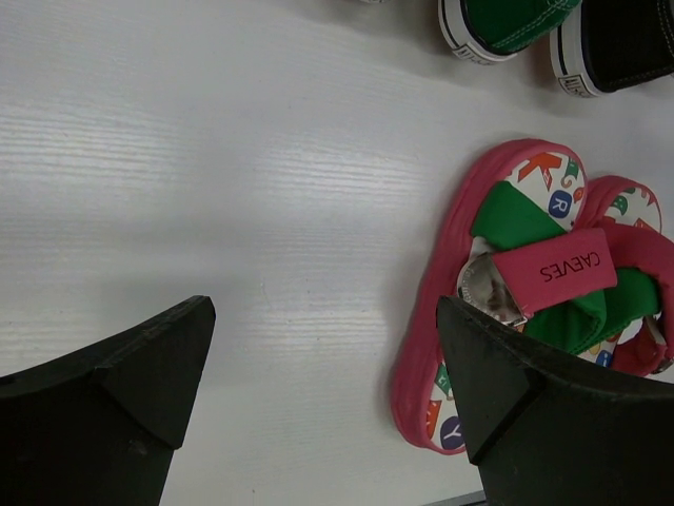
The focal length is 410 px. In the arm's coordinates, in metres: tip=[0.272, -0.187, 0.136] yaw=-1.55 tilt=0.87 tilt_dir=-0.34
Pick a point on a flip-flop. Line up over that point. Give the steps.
Flip-flop: pixel (520, 199)
Going straight down, the gripper lands at: (254, 268)
Gap right in the image ≈ 0.175 m
Gap up in the image ≈ 0.043 m
Image right, in the arm's axes = (cos(yaw), sin(yaw)) = (cos(-1.55), sin(-1.55)) = (0.021, -1.000)
Image up, in the arm's axes = (-sin(yaw), cos(yaw)) = (1.000, 0.021)
Move = gap right × image right + gap up × image up = 0.175 × (0.021, -1.000) + 0.043 × (1.000, 0.021) = (0.047, -0.174) m
New position = tip + move = (0.272, -0.187) + (0.047, -0.174) = (0.319, -0.361) m
Length of the move = √(0.047² + (-0.174)²) = 0.180 m
Lined up already (within 0.02 m)? 0.180 ≥ 0.02, so no
